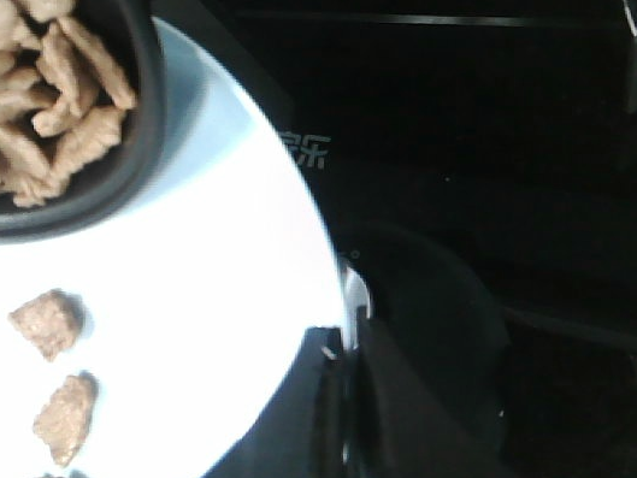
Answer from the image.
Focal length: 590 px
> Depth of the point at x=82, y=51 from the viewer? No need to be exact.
around 102 millimetres
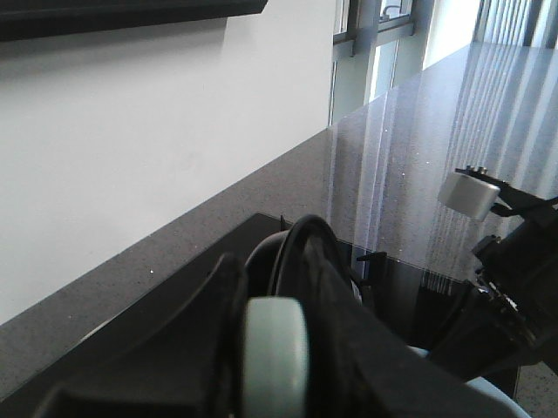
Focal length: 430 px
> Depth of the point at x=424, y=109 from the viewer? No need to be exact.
around 1298 millimetres
